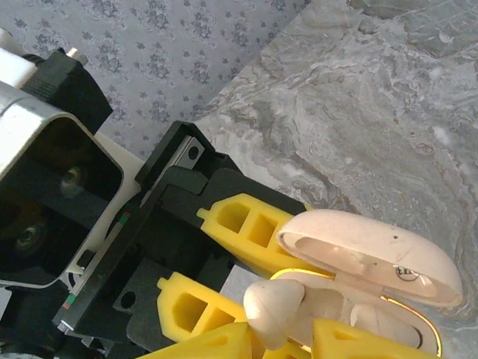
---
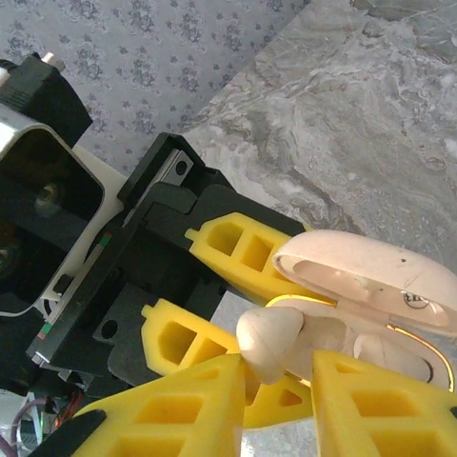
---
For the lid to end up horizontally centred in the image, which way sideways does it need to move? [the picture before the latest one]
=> left
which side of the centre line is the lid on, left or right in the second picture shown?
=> right
